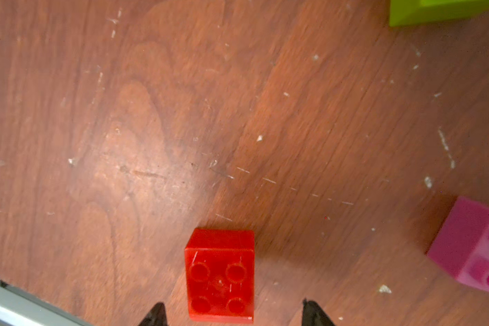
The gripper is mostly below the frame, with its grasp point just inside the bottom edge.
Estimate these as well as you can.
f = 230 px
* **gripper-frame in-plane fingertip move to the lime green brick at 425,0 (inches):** right 2.4, up 4.1
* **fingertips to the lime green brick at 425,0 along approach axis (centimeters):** 3.2
